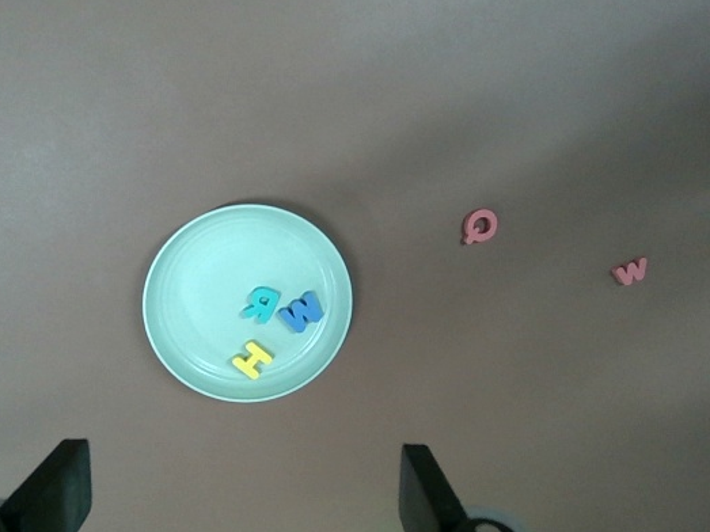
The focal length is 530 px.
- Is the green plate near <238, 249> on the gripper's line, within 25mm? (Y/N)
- N.
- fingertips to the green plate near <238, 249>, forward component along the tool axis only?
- 349mm.
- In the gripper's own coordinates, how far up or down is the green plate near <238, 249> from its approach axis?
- Up 54mm.
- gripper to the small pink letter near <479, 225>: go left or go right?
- Right.
